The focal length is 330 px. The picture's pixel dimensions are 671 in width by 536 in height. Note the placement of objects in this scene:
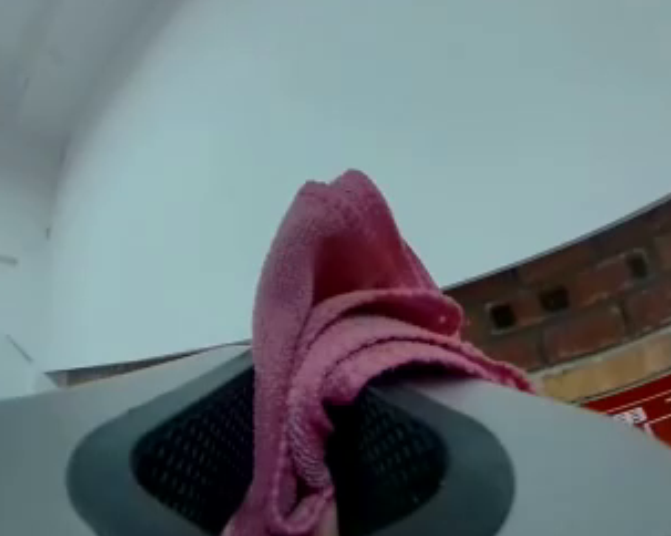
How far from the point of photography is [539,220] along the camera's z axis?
0.348 metres

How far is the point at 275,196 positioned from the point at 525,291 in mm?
439

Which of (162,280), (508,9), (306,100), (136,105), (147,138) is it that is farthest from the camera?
(136,105)

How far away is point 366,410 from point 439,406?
18mm

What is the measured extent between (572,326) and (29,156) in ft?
10.034

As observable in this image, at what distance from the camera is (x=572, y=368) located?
0.430 m

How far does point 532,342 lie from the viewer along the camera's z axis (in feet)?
1.523

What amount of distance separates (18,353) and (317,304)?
2.480 meters

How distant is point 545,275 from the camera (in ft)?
1.498

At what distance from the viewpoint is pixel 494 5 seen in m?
0.365

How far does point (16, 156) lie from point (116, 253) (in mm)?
1849

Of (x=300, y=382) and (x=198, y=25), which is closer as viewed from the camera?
(x=300, y=382)

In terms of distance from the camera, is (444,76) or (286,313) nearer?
(286,313)

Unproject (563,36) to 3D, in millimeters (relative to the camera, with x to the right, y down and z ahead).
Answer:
(301, -269, 318)

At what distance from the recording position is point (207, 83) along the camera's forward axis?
2.611 ft

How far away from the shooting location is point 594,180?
0.313 meters

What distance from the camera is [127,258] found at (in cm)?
96.9

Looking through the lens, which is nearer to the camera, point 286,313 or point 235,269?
point 286,313

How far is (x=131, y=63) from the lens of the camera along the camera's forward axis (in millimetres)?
1309

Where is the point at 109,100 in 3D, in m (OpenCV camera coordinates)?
(-1.238, -0.858, 1.424)

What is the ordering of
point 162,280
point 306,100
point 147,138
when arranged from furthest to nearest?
point 147,138
point 162,280
point 306,100

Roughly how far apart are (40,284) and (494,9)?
2638 mm

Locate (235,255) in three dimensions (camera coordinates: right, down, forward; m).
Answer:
(-0.194, -0.019, 0.644)
